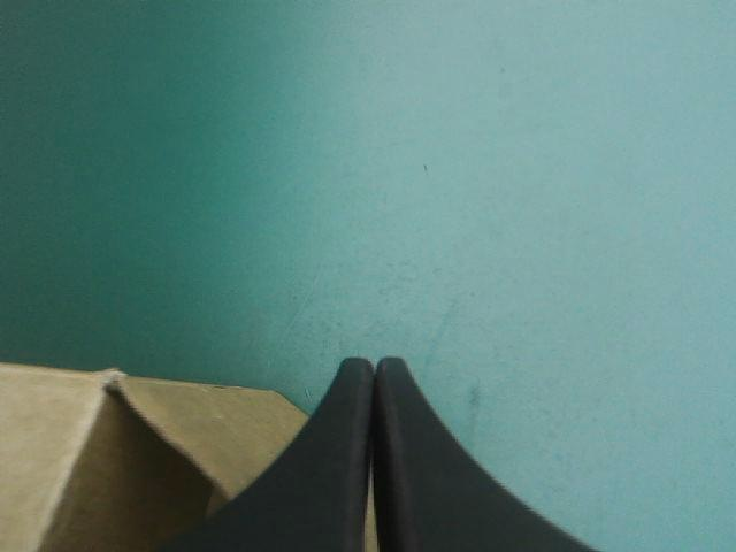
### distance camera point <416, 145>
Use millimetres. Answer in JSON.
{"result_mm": 371}

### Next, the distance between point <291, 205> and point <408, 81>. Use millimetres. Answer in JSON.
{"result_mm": 117}

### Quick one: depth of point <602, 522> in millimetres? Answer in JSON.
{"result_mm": 302}

